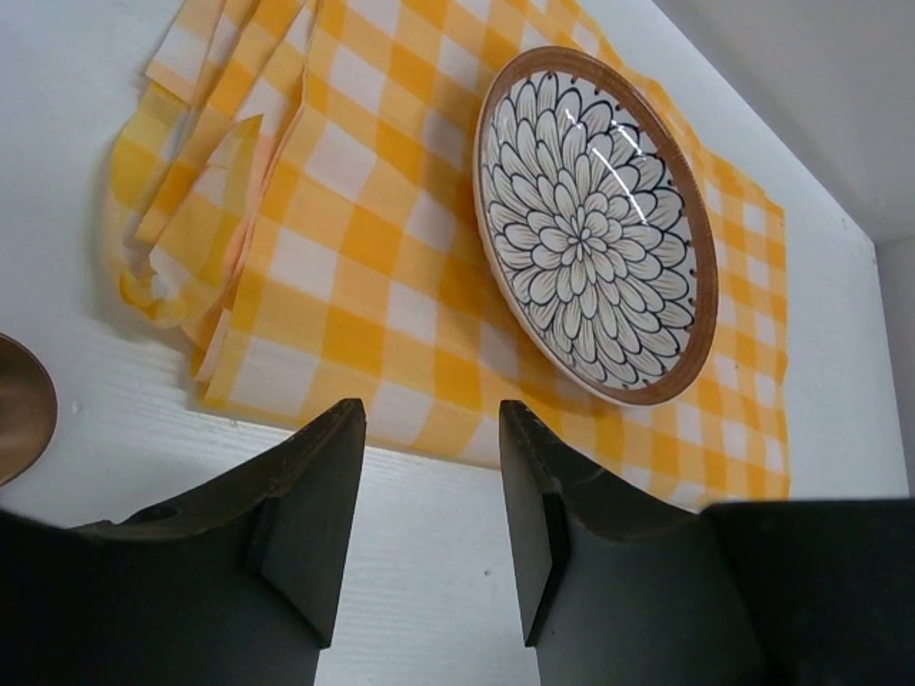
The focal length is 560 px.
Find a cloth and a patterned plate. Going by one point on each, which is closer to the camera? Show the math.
Cloth: at (290, 200), depth ≈ 22.3 cm
Patterned plate: at (595, 229), depth ≈ 34.3 cm
Depths: 22.3 < 34.3
Answer: cloth
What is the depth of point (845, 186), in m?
0.69
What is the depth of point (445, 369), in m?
0.25
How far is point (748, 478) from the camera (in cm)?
38.1
